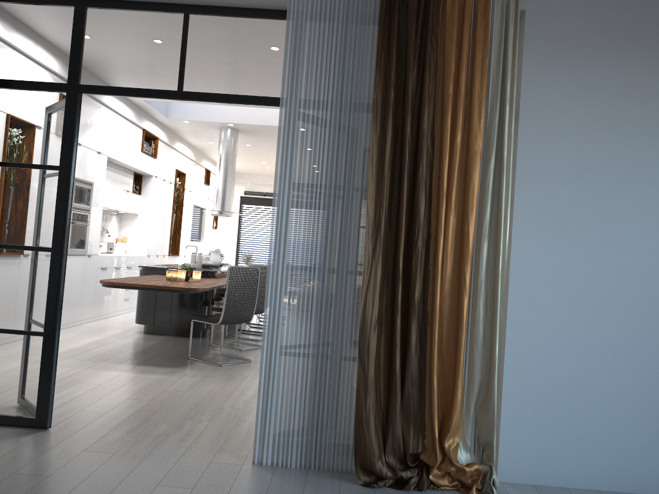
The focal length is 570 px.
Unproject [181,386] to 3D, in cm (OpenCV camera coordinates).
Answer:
(-125, 130, 480)

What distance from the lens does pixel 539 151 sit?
3274mm

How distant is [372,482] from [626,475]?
1.45m

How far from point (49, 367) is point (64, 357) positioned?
2.29 metres

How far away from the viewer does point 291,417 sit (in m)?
3.19

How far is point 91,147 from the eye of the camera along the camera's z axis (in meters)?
7.72

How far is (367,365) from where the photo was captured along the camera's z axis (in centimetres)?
302

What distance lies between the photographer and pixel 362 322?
3035mm

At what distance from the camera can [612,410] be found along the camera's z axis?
3198 millimetres

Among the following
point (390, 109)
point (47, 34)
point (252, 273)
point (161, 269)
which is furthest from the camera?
point (161, 269)

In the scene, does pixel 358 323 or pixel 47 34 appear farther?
pixel 47 34

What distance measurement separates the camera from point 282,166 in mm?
3263

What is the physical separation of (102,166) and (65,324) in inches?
89.2

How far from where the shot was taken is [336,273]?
3.23 meters

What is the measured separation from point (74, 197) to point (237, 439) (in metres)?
4.48

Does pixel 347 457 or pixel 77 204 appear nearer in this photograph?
pixel 347 457

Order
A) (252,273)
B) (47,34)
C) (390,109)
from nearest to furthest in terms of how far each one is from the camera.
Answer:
(390,109)
(47,34)
(252,273)

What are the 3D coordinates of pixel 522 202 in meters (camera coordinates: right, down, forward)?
(1.10, -0.17, 3.26)

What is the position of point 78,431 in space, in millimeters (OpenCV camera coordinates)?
(-1546, 1226, 3510)

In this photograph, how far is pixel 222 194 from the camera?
33.4 ft

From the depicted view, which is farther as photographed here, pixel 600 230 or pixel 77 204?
pixel 77 204

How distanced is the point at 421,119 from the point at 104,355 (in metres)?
4.33

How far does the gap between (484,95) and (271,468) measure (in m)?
2.39
